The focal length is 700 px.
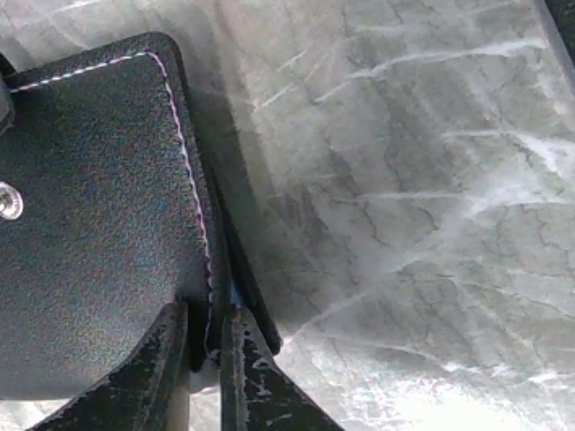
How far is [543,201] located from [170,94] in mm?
70

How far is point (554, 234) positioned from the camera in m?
0.124

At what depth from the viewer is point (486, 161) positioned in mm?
125

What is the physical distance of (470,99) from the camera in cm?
12.3

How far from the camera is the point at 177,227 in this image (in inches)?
5.56

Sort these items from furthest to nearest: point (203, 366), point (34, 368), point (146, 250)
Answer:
point (34, 368) > point (146, 250) > point (203, 366)

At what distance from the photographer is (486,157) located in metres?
0.125

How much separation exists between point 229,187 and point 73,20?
5.1 centimetres

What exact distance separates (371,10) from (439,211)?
3.8 centimetres

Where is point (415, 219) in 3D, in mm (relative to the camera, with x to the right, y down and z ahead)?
(24, 1, 133)

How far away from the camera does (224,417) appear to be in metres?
0.086

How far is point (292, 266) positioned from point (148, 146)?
0.039m

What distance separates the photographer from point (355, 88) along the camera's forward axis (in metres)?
0.131

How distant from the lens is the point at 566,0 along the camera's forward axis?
11.2 cm

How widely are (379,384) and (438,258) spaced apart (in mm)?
32

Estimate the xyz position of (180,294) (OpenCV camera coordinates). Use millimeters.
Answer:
(-23, 17, 146)

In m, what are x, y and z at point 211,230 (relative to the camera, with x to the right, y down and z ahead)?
(-0.015, 0.003, 0.140)

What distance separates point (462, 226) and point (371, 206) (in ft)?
0.057

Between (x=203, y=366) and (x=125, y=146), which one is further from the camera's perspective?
(x=125, y=146)

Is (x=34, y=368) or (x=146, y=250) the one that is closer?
(x=146, y=250)

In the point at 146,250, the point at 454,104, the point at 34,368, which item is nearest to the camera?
the point at 454,104

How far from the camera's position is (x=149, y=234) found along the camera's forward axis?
14.4cm
